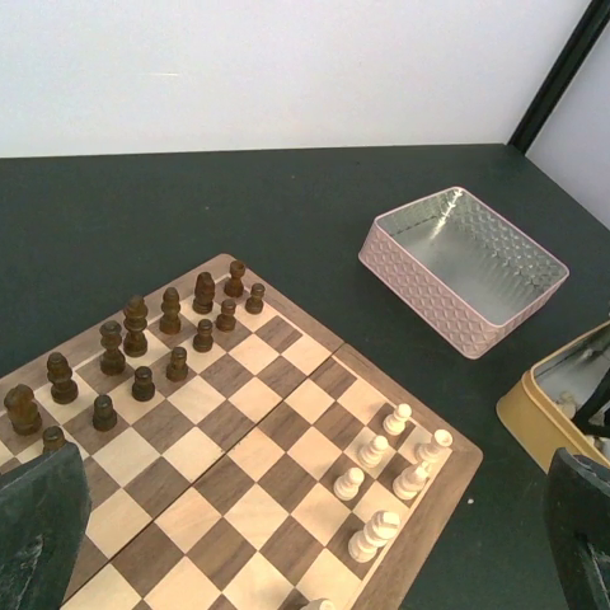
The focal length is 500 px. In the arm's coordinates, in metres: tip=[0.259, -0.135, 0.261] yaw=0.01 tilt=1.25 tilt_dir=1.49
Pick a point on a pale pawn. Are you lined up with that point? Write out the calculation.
Pale pawn: pixel (347, 483)
Where the gripper would land if it went straight down: below the image
Error right in the image ≈ 0.075 m
Error up in the image ≈ 0.106 m
Image right, in the arm's axes = (cos(yaw), sin(yaw)) = (cos(0.01), sin(0.01)) = (1.000, 0.010)
Image up, in the arm's axes = (-sin(yaw), cos(yaw)) = (-0.010, 1.000)
Move = error right × image right + error up × image up = 0.075 × (1.000, 0.010) + 0.106 × (-0.010, 1.000) = (0.074, 0.107) m
Target = tip + move = (0.259, -0.135) + (0.074, 0.107) = (0.333, -0.028) m
Length of the move = √(0.074² + 0.107²) = 0.130 m
Lined up (within 0.02 m)? 0.130 ≥ 0.02, so no
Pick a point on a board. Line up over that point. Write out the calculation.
Board: pixel (217, 514)
Where the gripper would land if it went straight down: below the image
Error right in the image ≈ -0.004 m
Error up in the image ≈ 0.083 m
Image right, in the arm's axes = (cos(yaw), sin(yaw)) = (cos(0.01), sin(0.01)) = (1.000, 0.010)
Image up, in the arm's axes = (-sin(yaw), cos(yaw)) = (-0.010, 1.000)
Move = error right × image right + error up × image up = -0.004 × (1.000, 0.010) + 0.083 × (-0.010, 1.000) = (-0.005, 0.083) m
Target = tip + move = (0.259, -0.135) + (-0.005, 0.083) = (0.254, -0.052) m
Length of the move = √((-0.005)² + 0.083²) = 0.083 m
Lined up already (within 0.02 m)? 0.083 ≥ 0.02, so no
